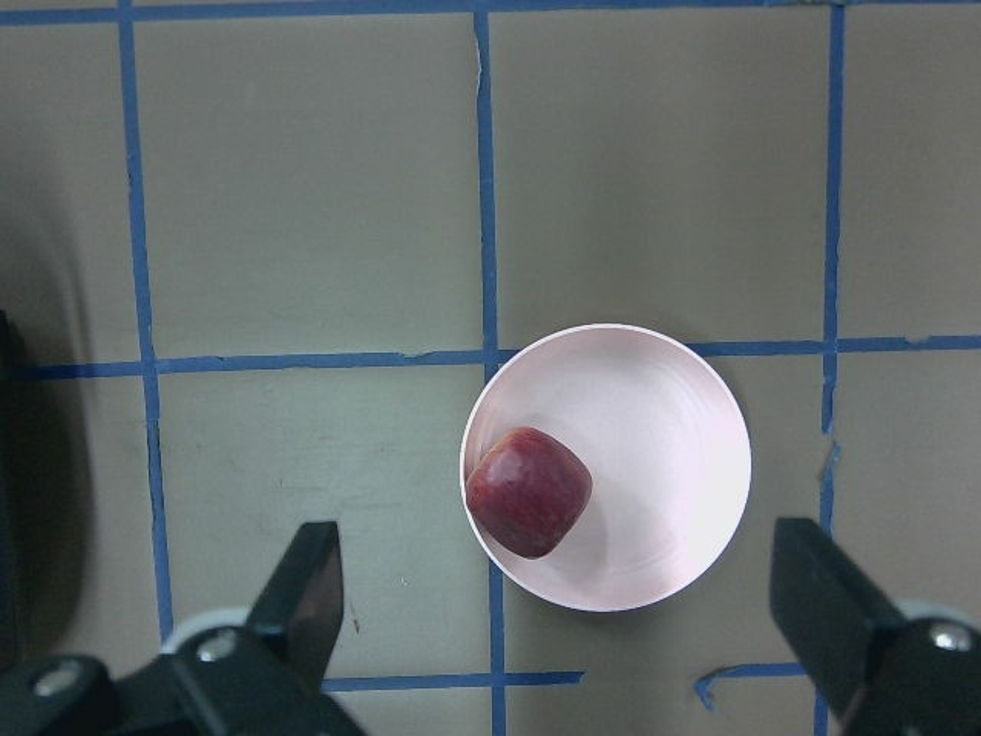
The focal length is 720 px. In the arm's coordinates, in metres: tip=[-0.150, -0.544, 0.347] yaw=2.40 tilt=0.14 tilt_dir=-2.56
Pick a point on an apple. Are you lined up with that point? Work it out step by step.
Apple: pixel (529, 489)
Spot straight below the gripper: (515, 389)
Offset right in the picture ≈ 0.005 m
Offset up in the picture ≈ -0.055 m
Picture right, in the arm's axes = (cos(yaw), sin(yaw)) = (cos(2.40), sin(2.40)) = (-0.737, 0.675)
Picture up, in the arm's axes = (-sin(yaw), cos(yaw)) = (-0.675, -0.737)
Move = offset right × picture right + offset up × picture up = 0.005 × (-0.737, 0.675) + (-0.055) × (-0.675, -0.737) = (0.033, 0.044) m
Target = tip + move = (-0.150, -0.544) + (0.033, 0.044) = (-0.117, -0.500) m
Distance to move = √(0.033² + 0.044²) = 0.055 m
Lined up (within 0.02 m)? 0.055 ≥ 0.02, so no
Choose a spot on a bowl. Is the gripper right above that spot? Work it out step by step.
Bowl: pixel (646, 413)
Spot straight below the gripper: (515, 389)
Offset right in the picture ≈ 0.091 m
Offset up in the picture ≈ -0.020 m
Picture right, in the arm's axes = (cos(yaw), sin(yaw)) = (cos(2.40), sin(2.40)) = (-0.737, 0.675)
Picture up, in the arm's axes = (-sin(yaw), cos(yaw)) = (-0.675, -0.737)
Move = offset right × picture right + offset up × picture up = 0.091 × (-0.737, 0.675) + (-0.020) × (-0.675, -0.737) = (-0.054, 0.076) m
Target = tip + move = (-0.150, -0.544) + (-0.054, 0.076) = (-0.204, -0.468) m
Distance to move = √((-0.054)² + 0.076²) = 0.093 m
Lined up (within 0.02 m)? 0.093 ≥ 0.02, so no
